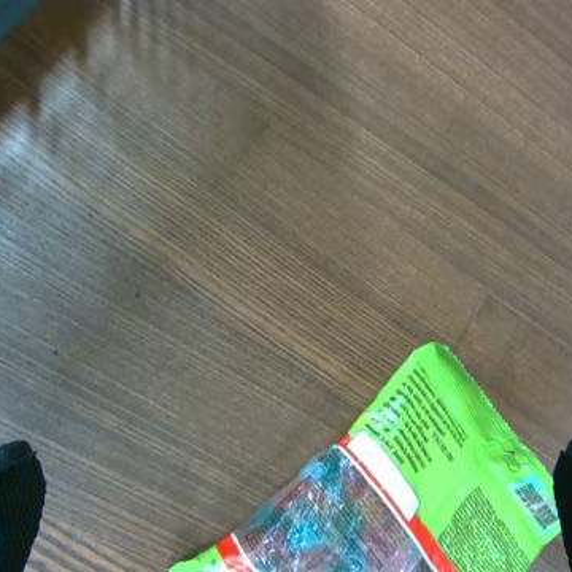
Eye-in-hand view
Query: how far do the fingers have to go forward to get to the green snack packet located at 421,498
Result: Looks like 11.4 centimeters.
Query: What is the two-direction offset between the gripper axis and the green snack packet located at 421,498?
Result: You'd move 6.1 centimeters to the right and 13.6 centimeters down.
